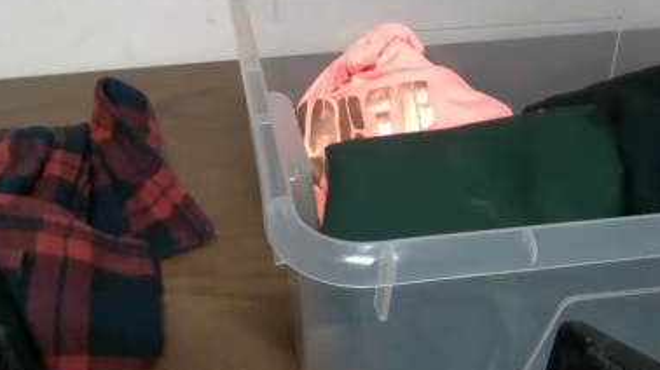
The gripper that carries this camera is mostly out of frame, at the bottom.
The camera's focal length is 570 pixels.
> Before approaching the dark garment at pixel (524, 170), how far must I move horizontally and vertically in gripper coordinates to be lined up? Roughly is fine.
right 13 centimeters / down 6 centimeters
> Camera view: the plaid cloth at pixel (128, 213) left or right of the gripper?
left
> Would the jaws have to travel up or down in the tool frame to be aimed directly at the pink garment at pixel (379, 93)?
down
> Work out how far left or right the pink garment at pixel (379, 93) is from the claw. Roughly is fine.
right 7 centimeters
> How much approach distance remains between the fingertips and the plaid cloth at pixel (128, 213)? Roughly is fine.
25 centimeters
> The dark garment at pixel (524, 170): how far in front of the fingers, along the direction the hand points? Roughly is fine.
18 centimeters
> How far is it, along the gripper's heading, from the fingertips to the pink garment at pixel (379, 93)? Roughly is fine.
28 centimeters
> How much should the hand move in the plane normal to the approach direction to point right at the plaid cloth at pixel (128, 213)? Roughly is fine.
left 9 centimeters / down 13 centimeters
